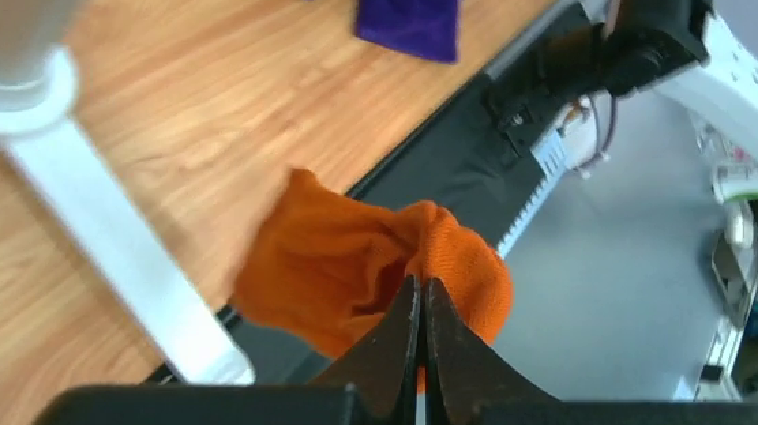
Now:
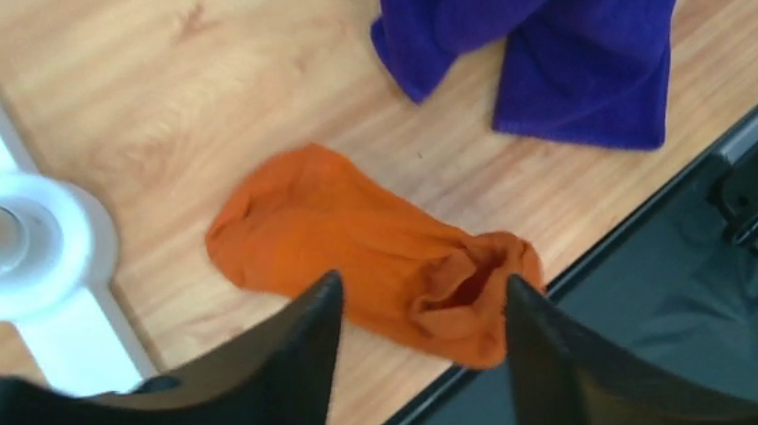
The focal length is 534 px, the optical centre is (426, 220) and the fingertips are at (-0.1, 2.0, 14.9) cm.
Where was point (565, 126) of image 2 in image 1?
[402, 39]
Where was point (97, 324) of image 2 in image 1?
[79, 150]
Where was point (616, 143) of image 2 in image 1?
[432, 57]
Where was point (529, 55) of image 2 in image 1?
out of view
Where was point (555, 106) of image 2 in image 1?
[397, 22]
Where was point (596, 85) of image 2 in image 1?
[421, 11]
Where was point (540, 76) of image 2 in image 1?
out of view
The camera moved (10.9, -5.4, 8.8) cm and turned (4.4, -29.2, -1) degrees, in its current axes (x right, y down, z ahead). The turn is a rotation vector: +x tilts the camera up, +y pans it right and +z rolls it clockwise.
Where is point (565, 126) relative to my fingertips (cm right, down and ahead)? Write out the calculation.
Match in image 1: (402, 39)
Lens distortion: small
With the camera's turn undone = (402, 39) rotated by (-4.4, 29.2, 1) degrees = (694, 68)
Parallax in x = 694 - 565 = 129 px
Pixels from centre = 694 - 426 = 268 px
Depth = (focal length * move right - pixels from centre * move ahead) / parallax = (534 * 10.9 - 268 * 8.8) / 129 = (5820.6 - 2358.4) / 129 = 3462.2 / 129 = 26.8 cm
Right of the camera = (x - centre x) * depth / focal length = (565 - 426) * 26.8 / 534 = 7.0 cm
Down from the camera = (y - centre y) * depth / focal length = (126 - 220) * 26.8 / 534 = -4.7 cm
Offset = (right, down, depth) - fingertips = (7.0, -4.7, 26.8) - (-0.1, 2.0, 14.9) = (7.1, -6.7, 11.9) cm
Is that point where the fingertips would close? no
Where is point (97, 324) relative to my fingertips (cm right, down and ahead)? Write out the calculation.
Match in image 1: (79, 150)
Lens distortion: small
With the camera's turn undone = (79, 150) rotated by (-4.4, 29.2, 1) degrees = (392, 197)
Parallax in x = 392 - 97 = 295 px
Pixels from centre = 392 - 426 = -34 px
Depth = (focal length * move right - pixels from centre * move ahead) / parallax = (534 * 10.9 - (-34) * 8.8) / 295 = (5820.6 - (-299.2)) / 295 = 6119.8 / 295 = 20.7 cm
Right of the camera ~ -12.9 cm
Down from the camera ~ 4.1 cm
Offset = (right, down, depth) - fingertips = (-12.9, 4.1, 20.7) - (-0.1, 2.0, 14.9) = (-12.8, 2.1, 5.8) cm
Is that point where the fingertips would close? no
